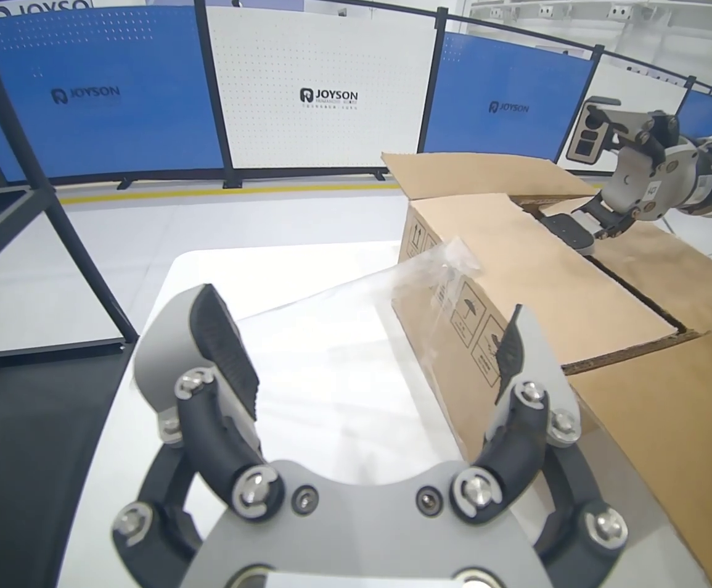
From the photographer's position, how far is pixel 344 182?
2.403m

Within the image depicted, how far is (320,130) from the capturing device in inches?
84.10

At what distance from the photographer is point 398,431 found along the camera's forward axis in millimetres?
297

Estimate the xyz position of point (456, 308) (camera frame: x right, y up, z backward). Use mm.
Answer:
(90, -13, -260)

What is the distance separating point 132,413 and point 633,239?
1.855 ft

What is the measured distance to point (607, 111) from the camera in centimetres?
20.2

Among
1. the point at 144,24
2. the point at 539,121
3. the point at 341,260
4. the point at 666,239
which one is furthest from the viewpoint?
the point at 539,121

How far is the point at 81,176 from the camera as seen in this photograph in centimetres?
197.5

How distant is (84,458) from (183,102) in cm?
213.8

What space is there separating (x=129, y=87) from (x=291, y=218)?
1.250 m

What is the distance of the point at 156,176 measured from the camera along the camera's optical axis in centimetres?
208.6

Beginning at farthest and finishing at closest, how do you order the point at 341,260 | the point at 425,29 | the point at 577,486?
the point at 425,29 → the point at 341,260 → the point at 577,486

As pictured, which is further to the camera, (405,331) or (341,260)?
(341,260)

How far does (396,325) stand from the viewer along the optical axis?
0.406m

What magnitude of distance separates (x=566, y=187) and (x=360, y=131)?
6.959 feet

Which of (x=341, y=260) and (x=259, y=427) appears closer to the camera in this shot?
(x=259, y=427)

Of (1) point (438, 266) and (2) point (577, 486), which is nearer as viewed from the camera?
(2) point (577, 486)

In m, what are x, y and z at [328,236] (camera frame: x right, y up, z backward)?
(-0.160, 0.346, -1.786)

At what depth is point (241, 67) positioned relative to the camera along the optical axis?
180.2 cm

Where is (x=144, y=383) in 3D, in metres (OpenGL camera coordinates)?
(-0.055, -0.023, -0.076)

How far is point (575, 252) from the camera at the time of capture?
0.847ft

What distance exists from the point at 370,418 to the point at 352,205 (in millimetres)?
1971

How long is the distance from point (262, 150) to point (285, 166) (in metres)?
0.190
